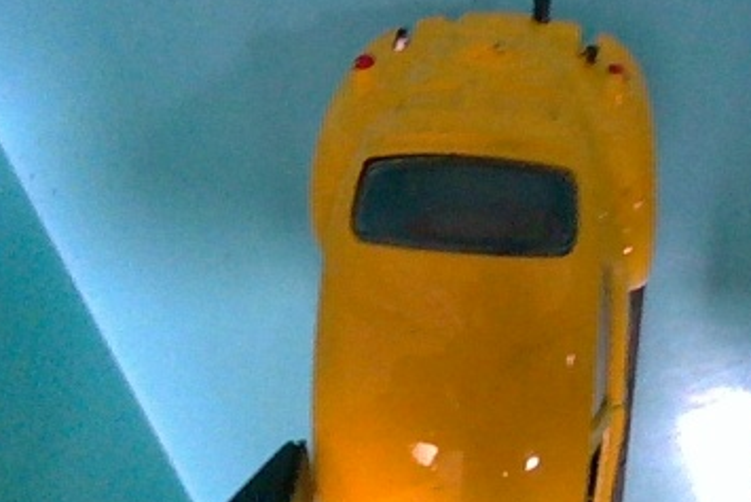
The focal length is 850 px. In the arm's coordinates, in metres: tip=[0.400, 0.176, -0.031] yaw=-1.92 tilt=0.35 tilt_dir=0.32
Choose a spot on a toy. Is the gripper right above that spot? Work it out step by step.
Toy: at (477, 388)
Going straight down, the gripper lands at: (517, 448)
Offset right in the image ~ -0.003 m
Offset up in the image ~ 0.012 m
Image right, in the arm's axes = (cos(yaw), sin(yaw)) = (cos(-1.92), sin(-1.92)) = (-0.342, -0.940)
Image up, in the arm's axes = (-sin(yaw), cos(yaw)) = (0.940, -0.342)
Move = offset right * image right + offset up * image up = -0.003 * (-0.342, -0.940) + 0.012 * (0.940, -0.342) = (0.012, -0.001) m
Target = tip + move = (0.400, 0.176) + (0.012, -0.001) = (0.412, 0.175) m
Length of the move = sqrt(0.012**2 + (-0.001)**2) = 0.012 m
Lined up (within 0.02 m)? 0.012 < 0.02, so yes
